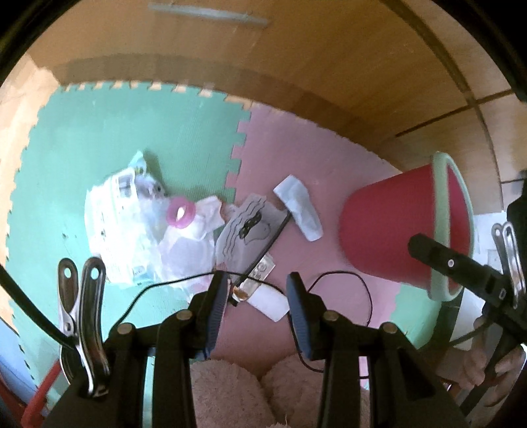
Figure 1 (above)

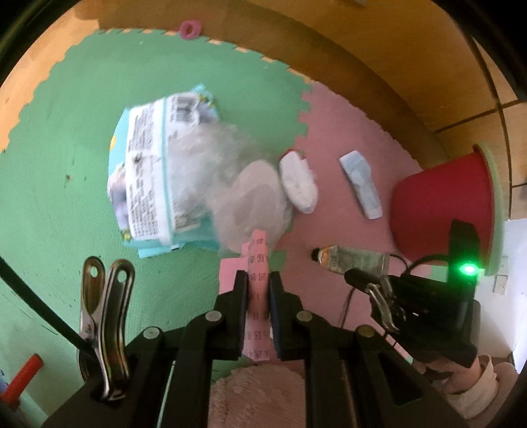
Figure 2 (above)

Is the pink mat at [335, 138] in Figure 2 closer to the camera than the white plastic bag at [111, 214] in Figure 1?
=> No
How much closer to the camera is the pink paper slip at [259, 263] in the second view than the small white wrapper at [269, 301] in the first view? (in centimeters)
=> 23.3 cm
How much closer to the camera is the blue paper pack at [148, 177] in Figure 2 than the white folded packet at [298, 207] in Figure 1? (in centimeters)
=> 18.0 cm
